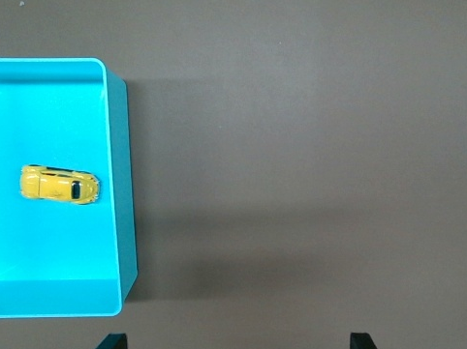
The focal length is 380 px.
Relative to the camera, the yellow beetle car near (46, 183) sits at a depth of 20in.
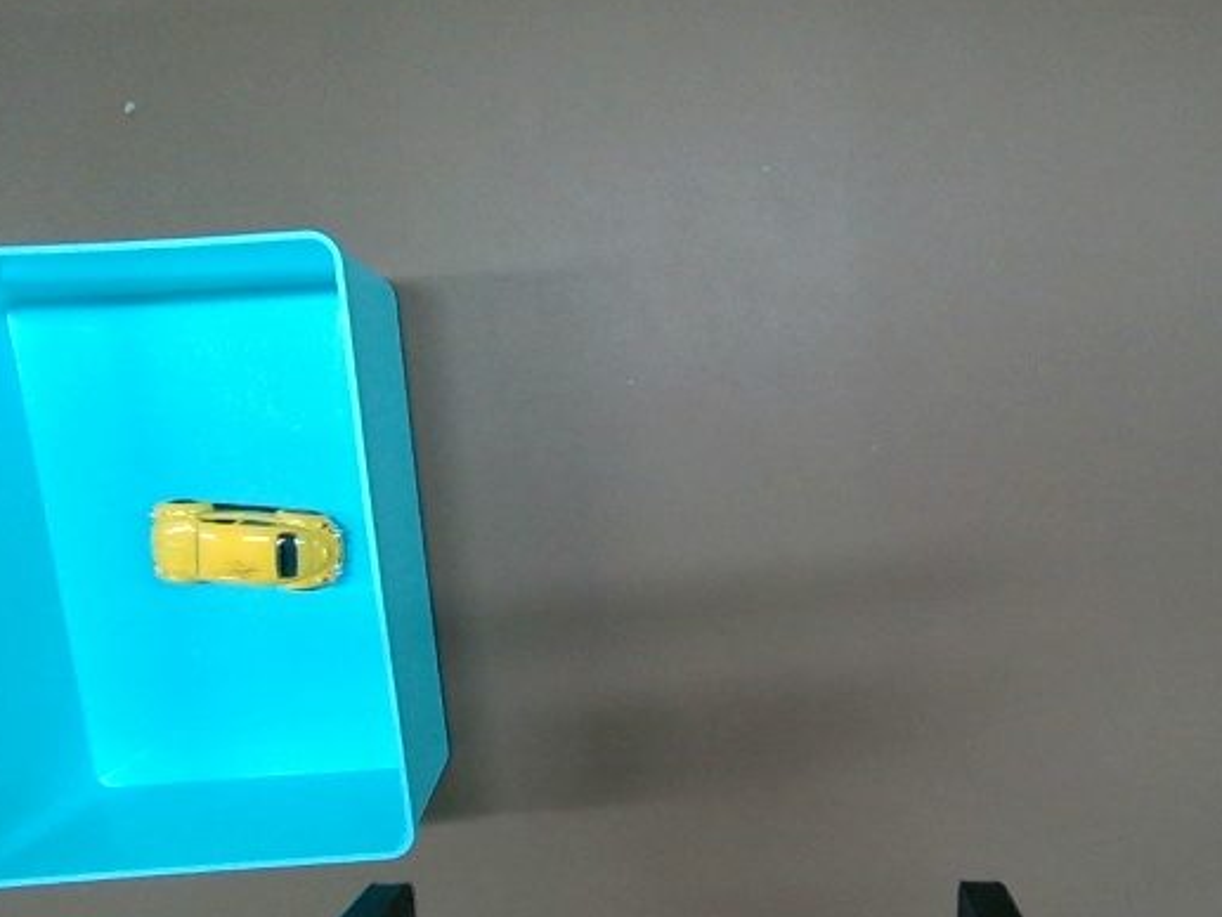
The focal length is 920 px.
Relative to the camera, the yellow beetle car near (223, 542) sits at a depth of 20in.
